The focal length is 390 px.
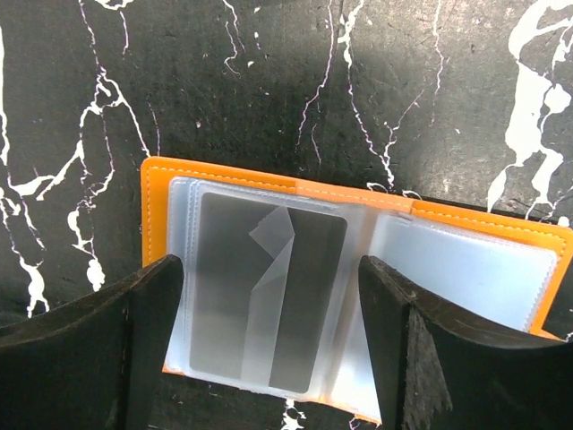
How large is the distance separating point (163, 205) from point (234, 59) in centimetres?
6.2

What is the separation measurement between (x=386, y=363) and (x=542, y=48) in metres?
0.107

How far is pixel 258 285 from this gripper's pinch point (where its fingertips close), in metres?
0.011

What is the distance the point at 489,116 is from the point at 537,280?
0.064m

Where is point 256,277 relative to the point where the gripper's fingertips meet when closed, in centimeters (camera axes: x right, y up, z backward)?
(-0.5, -0.5, -0.4)

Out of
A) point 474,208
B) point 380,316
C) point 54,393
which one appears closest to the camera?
point 54,393

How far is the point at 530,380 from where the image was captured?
0.162 ft

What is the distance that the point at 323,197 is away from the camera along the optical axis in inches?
5.58

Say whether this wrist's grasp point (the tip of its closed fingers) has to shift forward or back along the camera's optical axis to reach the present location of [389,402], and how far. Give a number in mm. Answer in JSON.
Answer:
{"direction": "back", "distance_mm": 43}

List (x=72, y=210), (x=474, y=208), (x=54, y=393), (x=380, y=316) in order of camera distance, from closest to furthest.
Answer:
(x=54, y=393), (x=380, y=316), (x=474, y=208), (x=72, y=210)

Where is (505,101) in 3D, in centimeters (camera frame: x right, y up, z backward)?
(7.1, 3.7, -12.6)

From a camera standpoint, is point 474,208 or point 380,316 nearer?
point 380,316

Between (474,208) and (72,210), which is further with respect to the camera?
(72,210)

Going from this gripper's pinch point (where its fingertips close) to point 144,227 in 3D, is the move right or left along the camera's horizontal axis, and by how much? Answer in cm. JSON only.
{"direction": "left", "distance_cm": 5.2}

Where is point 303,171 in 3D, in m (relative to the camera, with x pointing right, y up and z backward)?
(0.006, 0.016, -0.144)

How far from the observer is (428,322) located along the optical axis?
3.15 inches

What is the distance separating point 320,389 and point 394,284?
0.271 feet

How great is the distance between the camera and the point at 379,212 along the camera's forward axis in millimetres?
141

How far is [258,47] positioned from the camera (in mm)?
132

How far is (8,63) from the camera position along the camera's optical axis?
5.80 inches

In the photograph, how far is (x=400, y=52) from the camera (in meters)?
0.126

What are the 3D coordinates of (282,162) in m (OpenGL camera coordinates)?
(-0.001, 0.019, -0.144)

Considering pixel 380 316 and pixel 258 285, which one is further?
pixel 258 285

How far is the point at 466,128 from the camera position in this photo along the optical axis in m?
0.130

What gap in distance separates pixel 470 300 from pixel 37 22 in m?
0.189

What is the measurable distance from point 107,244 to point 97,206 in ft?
0.057

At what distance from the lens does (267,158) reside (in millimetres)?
145
